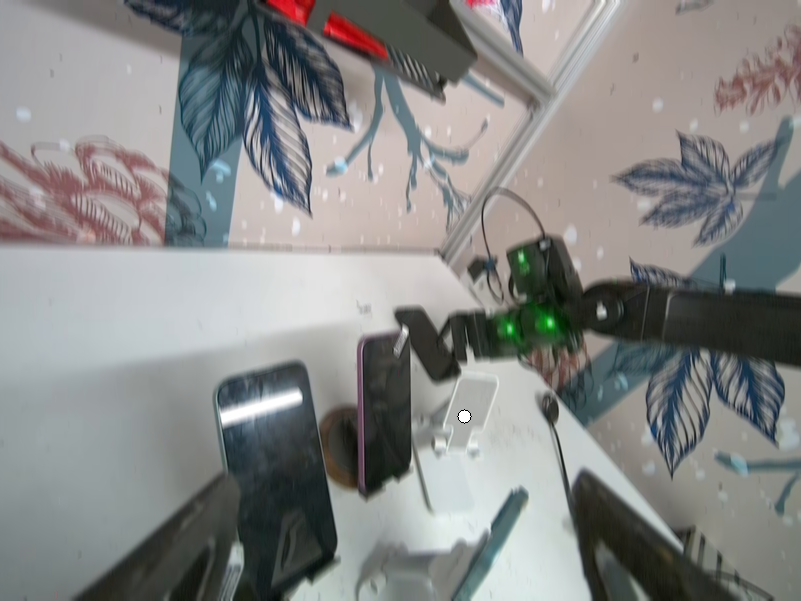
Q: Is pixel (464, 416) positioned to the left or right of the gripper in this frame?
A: Right
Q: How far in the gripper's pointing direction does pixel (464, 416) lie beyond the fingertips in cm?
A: 24.5 centimeters
